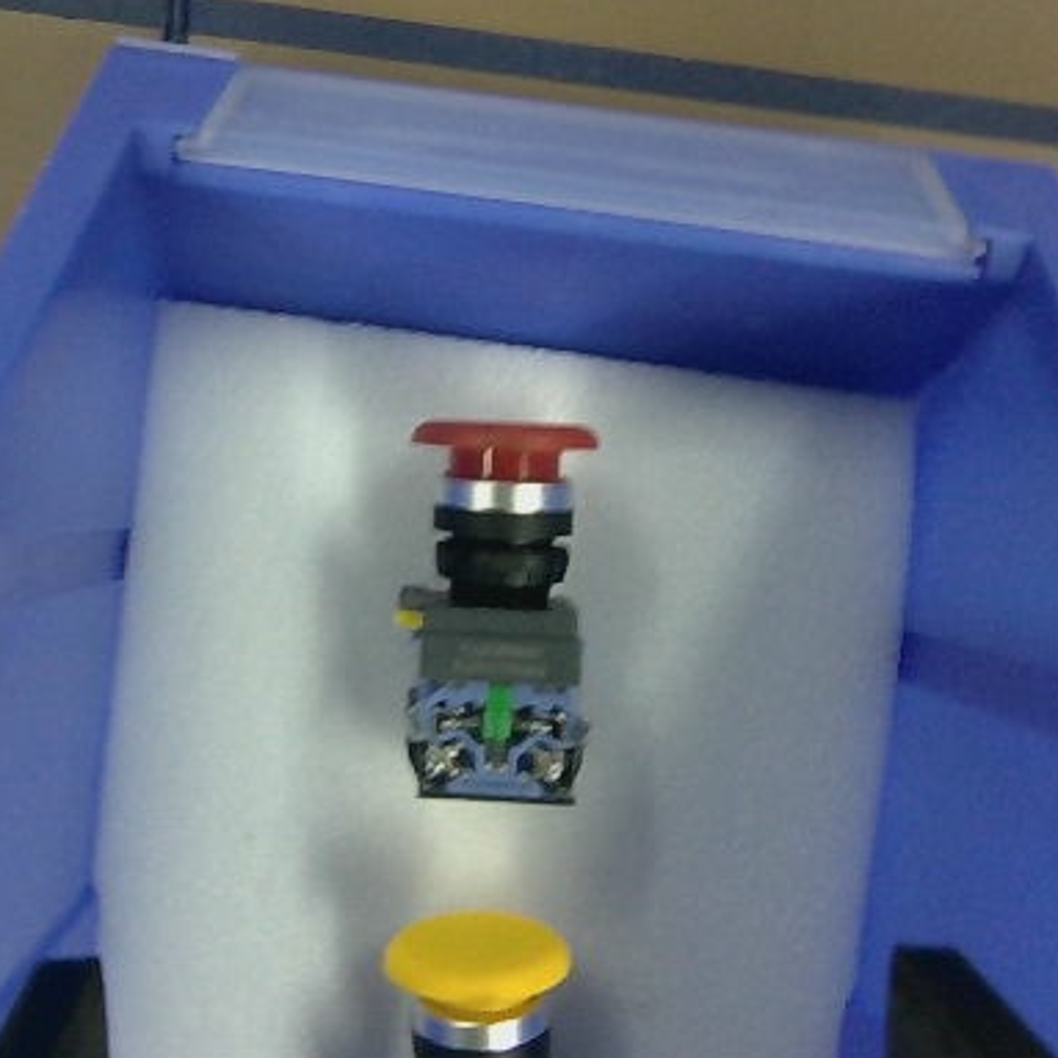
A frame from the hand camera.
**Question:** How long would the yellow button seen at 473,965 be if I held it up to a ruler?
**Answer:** 1.5 in

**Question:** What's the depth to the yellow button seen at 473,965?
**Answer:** 10.5 in

